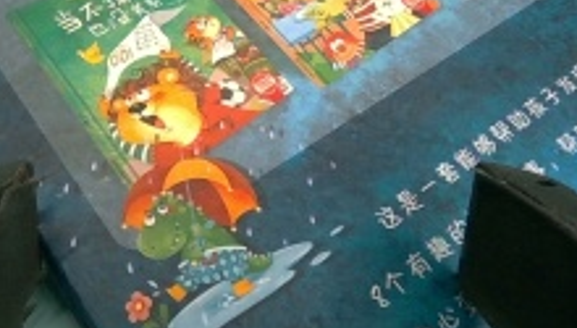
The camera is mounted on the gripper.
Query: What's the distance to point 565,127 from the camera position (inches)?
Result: 4.6 in
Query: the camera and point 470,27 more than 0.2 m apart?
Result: No
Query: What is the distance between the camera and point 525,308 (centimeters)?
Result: 8.1 cm
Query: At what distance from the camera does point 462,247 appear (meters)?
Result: 0.094 m
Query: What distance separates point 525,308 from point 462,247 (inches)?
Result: 0.6 in
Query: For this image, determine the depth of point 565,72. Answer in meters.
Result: 0.124 m
